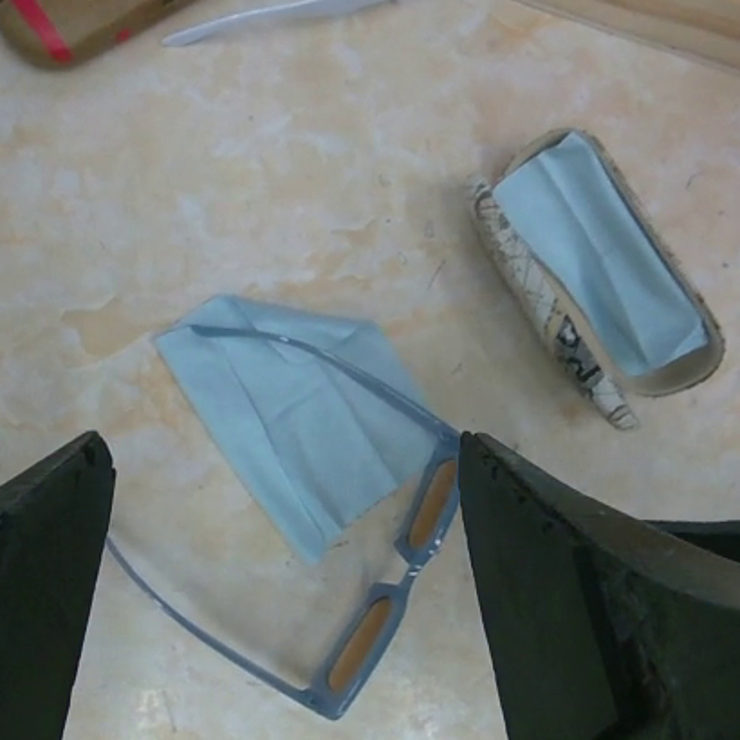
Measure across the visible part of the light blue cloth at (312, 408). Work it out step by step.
Real size ≈ 12.7 cm
Edges: (237, 298), (376, 501)
Size in the image = sqrt((376 - 237)^2 + (501 - 298)^2) = 246 px
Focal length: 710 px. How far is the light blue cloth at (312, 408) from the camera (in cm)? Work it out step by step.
Distance from the camera = focal length * real size / size in the image = 710 * 12.7 / 246 = 36.7 cm
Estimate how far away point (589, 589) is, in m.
0.084
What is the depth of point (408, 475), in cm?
37.2
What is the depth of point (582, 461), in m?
0.394
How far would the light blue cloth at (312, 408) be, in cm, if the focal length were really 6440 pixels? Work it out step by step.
Distance from the camera = focal length * real size / size in the image = 6440 * 12.7 / 246 = 332.5 cm
